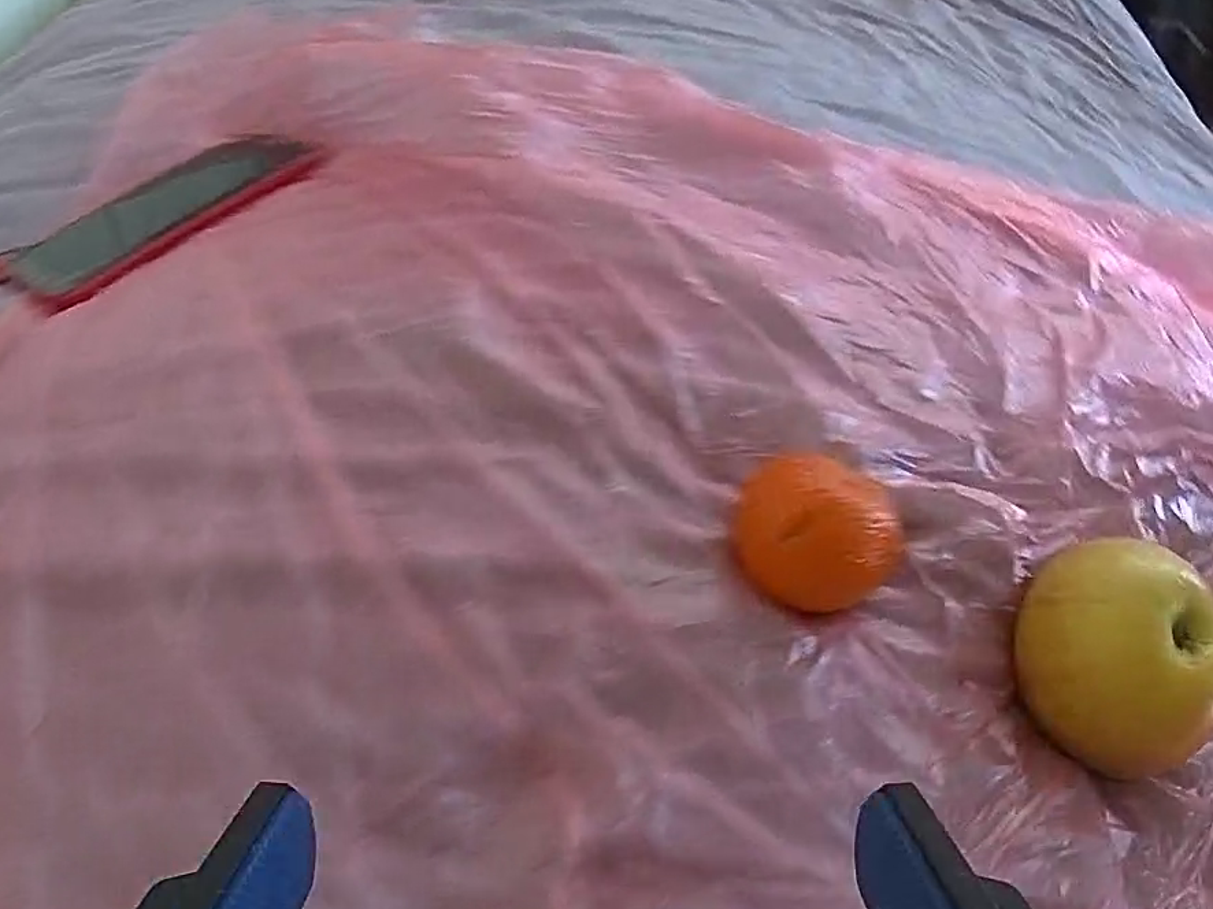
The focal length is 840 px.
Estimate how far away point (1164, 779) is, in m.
0.208
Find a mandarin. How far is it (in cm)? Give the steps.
Position in the image: (816, 533)
Opposite edges: (752, 471), (874, 593)
Size in the image = √((874 - 752)² + (593 - 471)²) = 173 px
Physical size ≈ 4.6 cm
Distance = focal length · physical size / size in the image = 840 · 4.6 / 173 = 22.3 cm
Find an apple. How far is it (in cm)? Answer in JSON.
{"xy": [1121, 656], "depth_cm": 19.3}
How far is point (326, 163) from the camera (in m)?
0.357
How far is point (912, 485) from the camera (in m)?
0.244
